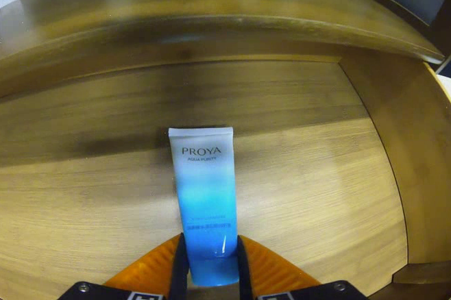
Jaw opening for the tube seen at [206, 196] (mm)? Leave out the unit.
33
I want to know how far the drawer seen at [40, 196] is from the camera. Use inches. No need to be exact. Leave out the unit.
6
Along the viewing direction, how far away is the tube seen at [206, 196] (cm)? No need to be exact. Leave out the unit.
12
